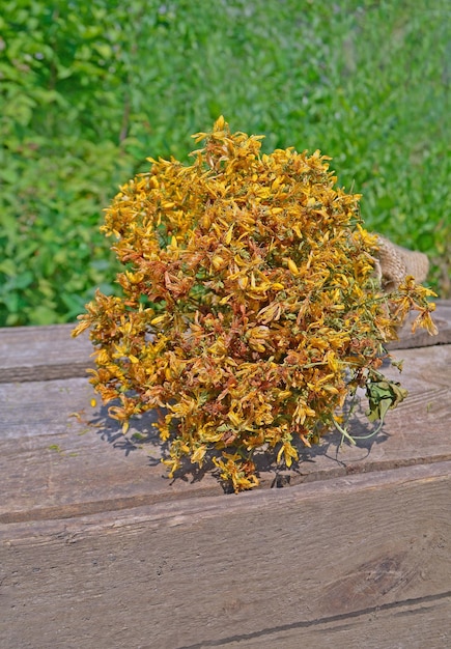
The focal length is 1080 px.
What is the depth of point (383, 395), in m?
0.659
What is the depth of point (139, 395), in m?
0.683
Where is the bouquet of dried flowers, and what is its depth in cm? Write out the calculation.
Location: (245, 304)
Opposite edges: (223, 120), (254, 484)
Size in pixels = √((254 − 223)² + (484 − 120)²) = 365 px
Actual size ≈ 22.0 cm
Depth = focal length × actual size / size in pixels = 1080 × 22.0 / 365 = 65.1 cm
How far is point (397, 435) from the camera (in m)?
0.718
